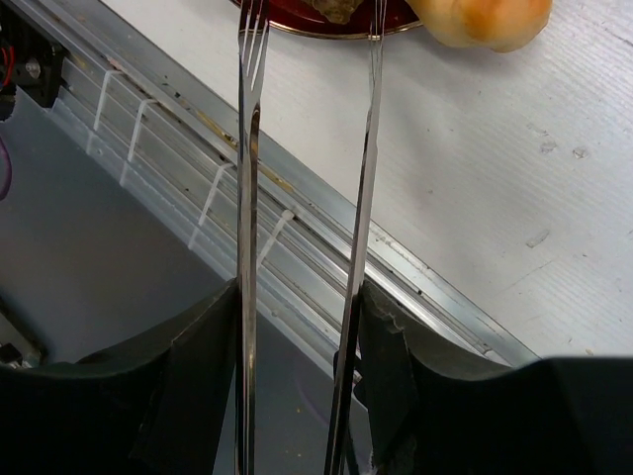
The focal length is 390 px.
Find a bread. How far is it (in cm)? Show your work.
Location: (499, 25)
Edge pixels: (425, 26), (544, 26)
Size in the image = 544 − 425 = 119 px
Physical size ≈ 5.0 cm
Distance = focal length × physical size ÷ size in the image = 390 × 5.0 ÷ 119 = 16.4 cm
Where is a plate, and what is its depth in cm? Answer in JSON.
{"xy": [295, 17], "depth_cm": 23.9}
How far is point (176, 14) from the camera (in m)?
0.299
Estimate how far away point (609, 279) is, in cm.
21.6
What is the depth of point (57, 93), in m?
0.397
